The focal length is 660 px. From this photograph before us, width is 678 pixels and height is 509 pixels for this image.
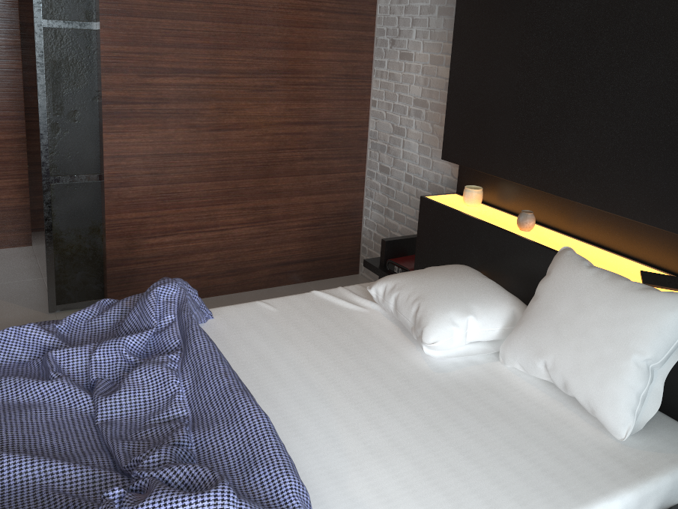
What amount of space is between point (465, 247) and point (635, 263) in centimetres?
72

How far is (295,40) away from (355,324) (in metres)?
1.76

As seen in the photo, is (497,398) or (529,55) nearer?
(497,398)

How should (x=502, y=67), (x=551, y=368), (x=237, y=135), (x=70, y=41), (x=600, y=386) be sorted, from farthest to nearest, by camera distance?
(x=237, y=135) → (x=70, y=41) → (x=502, y=67) → (x=551, y=368) → (x=600, y=386)

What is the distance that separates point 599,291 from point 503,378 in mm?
419

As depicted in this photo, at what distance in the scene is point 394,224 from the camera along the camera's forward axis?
12.5 feet

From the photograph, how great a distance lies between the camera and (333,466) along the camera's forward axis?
172 cm

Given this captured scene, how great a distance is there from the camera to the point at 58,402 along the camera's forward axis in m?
1.79

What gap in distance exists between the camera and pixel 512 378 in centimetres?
218

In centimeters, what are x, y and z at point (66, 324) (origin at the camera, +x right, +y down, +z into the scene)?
(-86, 22, 213)

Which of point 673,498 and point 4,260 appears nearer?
point 673,498

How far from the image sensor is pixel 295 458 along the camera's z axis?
1.74 meters

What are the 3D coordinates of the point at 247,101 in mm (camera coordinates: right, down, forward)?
(-488, -814, 3482)

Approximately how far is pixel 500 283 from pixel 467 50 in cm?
101

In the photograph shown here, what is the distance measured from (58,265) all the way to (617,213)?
104 inches

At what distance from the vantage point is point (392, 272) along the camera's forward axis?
3383 mm

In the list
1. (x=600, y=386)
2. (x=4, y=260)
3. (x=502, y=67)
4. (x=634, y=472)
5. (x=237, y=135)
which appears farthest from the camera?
(x=4, y=260)

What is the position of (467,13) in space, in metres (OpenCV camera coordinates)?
(0.55, -1.04, 2.77)

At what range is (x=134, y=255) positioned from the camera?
11.3ft

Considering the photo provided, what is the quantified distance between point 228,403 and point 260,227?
85.3 inches

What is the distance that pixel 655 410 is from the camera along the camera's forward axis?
75.6 inches

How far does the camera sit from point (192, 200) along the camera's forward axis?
352 cm

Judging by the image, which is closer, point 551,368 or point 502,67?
point 551,368
